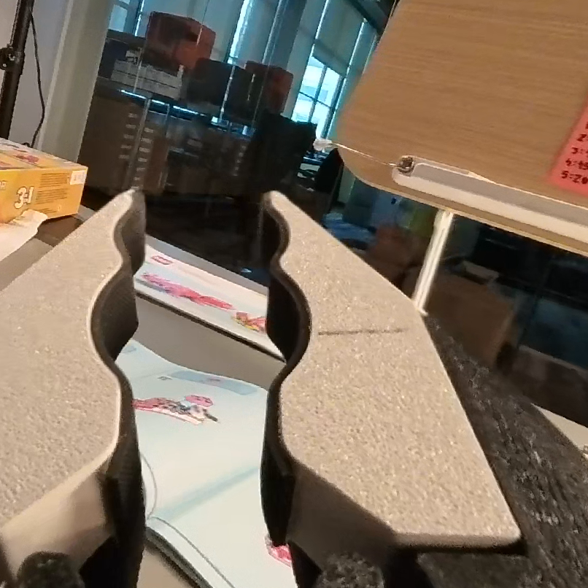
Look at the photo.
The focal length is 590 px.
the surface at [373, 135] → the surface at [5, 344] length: 0.394m.
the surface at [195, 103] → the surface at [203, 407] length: 4.383m.
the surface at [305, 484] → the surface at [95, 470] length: 0.025m.
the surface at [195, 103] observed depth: 4.342m.
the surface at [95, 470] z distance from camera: 0.069m.
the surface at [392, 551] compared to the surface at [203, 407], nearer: The surface at [392, 551].
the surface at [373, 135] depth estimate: 0.444m.
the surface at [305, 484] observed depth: 0.073m.
